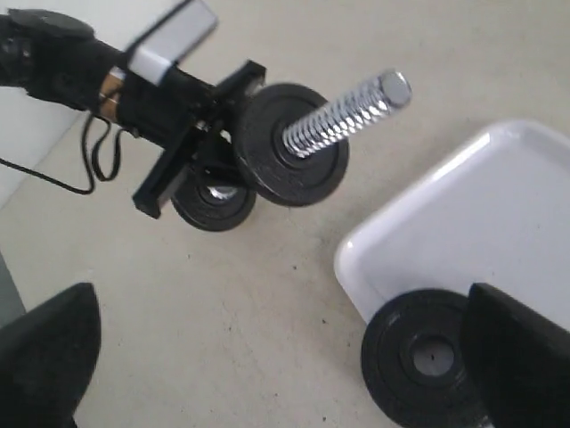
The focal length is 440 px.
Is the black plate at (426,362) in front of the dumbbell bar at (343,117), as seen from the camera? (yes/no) No.
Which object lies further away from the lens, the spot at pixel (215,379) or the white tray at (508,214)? The spot at pixel (215,379).
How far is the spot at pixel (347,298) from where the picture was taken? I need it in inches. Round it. 14 in.
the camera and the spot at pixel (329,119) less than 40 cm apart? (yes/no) Yes.
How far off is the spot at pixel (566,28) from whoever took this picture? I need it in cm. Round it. 40 cm.
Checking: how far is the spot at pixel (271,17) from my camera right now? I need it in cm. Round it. 72 cm.
